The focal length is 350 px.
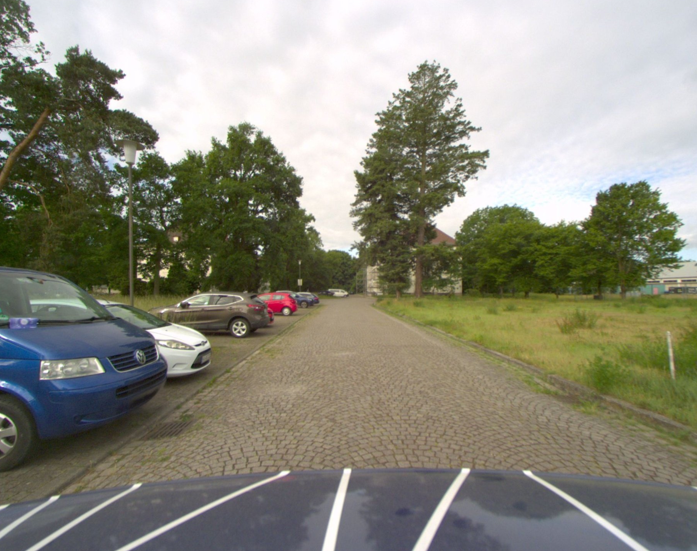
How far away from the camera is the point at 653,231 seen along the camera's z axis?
31.5 m

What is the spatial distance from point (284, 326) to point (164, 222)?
31800mm

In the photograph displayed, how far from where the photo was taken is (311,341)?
37.9 feet

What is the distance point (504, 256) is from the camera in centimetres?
5020

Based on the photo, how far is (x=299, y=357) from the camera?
909 centimetres

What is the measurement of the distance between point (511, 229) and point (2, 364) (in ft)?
175

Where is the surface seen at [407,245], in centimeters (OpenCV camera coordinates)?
(846, -416, 4955)

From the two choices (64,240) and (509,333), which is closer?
(509,333)

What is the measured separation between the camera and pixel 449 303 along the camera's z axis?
32503 mm

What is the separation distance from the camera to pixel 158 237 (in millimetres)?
35389

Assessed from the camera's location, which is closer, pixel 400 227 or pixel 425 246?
pixel 425 246

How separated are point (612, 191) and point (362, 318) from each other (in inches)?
1171

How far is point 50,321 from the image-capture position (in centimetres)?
398

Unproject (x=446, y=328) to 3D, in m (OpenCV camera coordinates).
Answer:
(3.80, 2.09, 13.45)

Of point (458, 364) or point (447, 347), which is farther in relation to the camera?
point (447, 347)

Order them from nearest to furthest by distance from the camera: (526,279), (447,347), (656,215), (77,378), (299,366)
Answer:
(77,378) < (299,366) < (447,347) < (656,215) < (526,279)

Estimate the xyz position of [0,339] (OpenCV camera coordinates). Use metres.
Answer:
(-3.21, 0.59, 3.22)

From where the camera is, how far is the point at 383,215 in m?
44.2

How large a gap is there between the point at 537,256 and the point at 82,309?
155 ft

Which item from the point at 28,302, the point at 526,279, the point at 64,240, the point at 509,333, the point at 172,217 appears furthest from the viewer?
the point at 526,279

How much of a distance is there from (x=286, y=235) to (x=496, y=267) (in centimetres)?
3026

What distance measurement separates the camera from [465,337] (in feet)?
37.5

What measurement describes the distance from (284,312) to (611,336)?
16.7 m
